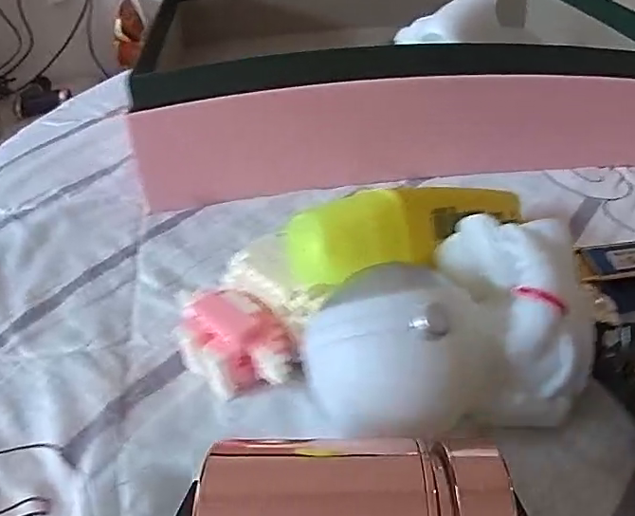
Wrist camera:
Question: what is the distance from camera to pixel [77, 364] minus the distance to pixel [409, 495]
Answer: With pixel [409, 495] set to zero depth, pixel [77, 364] sits at 7.9 centimetres.

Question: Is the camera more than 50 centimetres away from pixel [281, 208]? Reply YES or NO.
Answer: NO

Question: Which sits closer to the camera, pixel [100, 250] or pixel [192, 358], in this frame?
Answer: In this photo, of pixel [100, 250] and pixel [192, 358], the one closer to the camera is pixel [192, 358].

